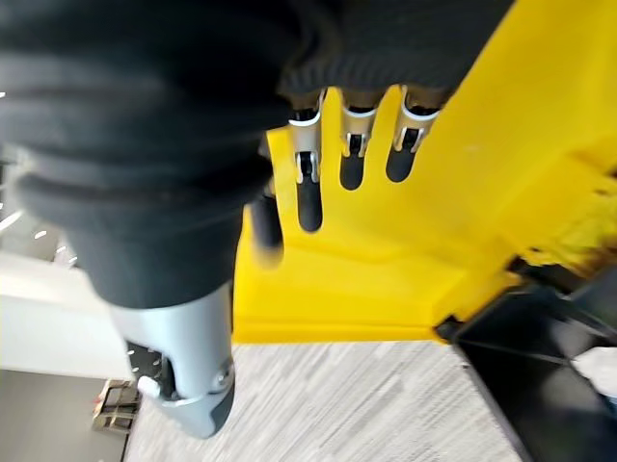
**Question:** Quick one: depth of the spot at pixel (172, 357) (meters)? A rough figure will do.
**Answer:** About 0.09m from the camera.

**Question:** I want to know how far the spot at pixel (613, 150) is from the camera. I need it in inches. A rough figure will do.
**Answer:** Maybe 8in.

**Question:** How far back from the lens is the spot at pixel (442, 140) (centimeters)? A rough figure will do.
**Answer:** The spot at pixel (442, 140) sits about 19cm away.

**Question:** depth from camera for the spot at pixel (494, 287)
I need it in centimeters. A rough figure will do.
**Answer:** That's 28cm.

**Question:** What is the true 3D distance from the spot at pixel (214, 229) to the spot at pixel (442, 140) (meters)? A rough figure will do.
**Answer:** 0.17m

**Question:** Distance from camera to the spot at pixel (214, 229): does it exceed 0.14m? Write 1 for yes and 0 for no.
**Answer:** 0

